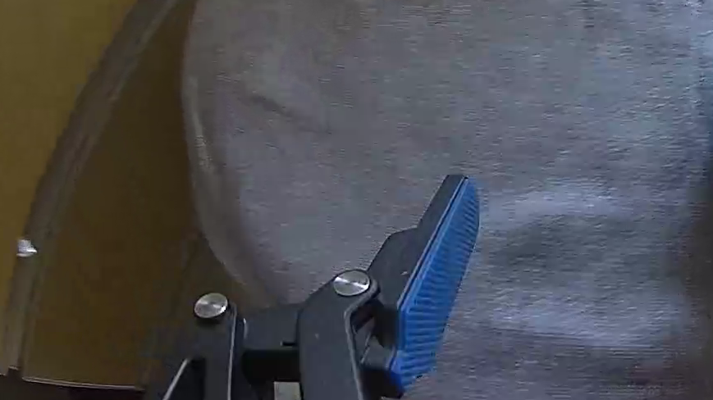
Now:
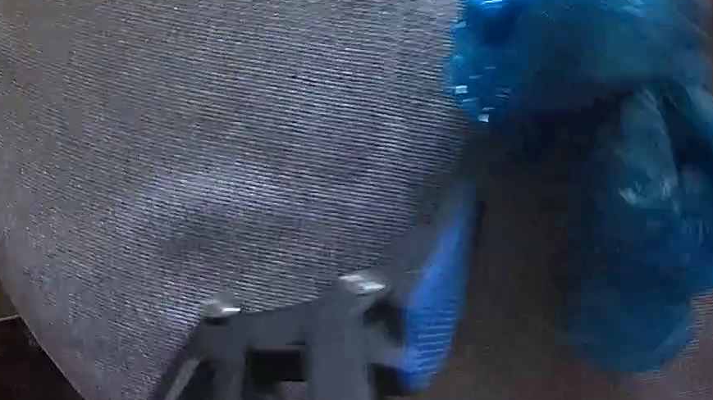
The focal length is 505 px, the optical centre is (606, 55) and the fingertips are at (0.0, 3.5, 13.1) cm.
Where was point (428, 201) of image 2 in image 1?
out of view
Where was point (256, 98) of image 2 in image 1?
[581, 131]
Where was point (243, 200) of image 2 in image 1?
[578, 211]
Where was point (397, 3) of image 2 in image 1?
[688, 51]
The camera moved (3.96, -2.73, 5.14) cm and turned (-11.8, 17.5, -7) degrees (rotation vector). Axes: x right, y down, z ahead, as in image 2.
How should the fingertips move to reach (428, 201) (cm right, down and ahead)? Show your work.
Same point in image 1: out of view, so can't triangulate
Estimated depth ≈ 13.9 cm
Right of the camera ≈ -5.3 cm
Down from the camera ≈ 4.3 cm
Offset = (right, down, depth) − fingertips = (-5.3, 4.3, 13.9) − (0.0, 3.5, 13.1) = (-5.3, 0.8, 0.8) cm
Between the fingers? no
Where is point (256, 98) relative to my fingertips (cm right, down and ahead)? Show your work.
Same point in image 1: (581, 131)
Lens distortion: too large to triangulate
Estimated depth ≈ 12.4 cm
Right of the camera ≈ -10.5 cm
Down from the camera ≈ 1.3 cm
Offset = (right, down, depth) − fingertips = (-10.5, 1.3, 12.4) − (0.0, 3.5, 13.1) = (-10.5, -2.2, -0.7) cm
Between the fingers? no
